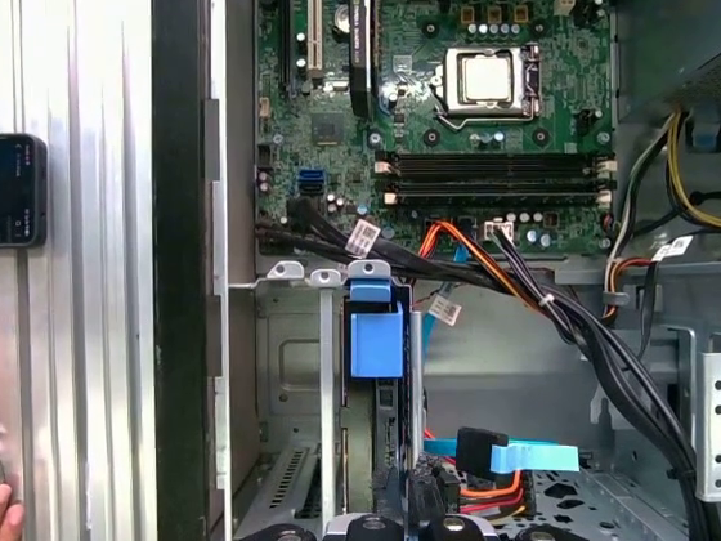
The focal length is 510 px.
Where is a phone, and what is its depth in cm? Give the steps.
Position in the image: (0, 191)
Opposite edges: (4, 134), (4, 247)
Size in the image = 247 - 134 = 113 px
Actual size ≈ 7.9 cm
Distance from the camera = focal length × actual size / size in the image = 510 × 7.9 / 113 = 35.7 cm
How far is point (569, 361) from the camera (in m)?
0.366
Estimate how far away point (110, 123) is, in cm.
36.3
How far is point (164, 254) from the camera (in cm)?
19.0
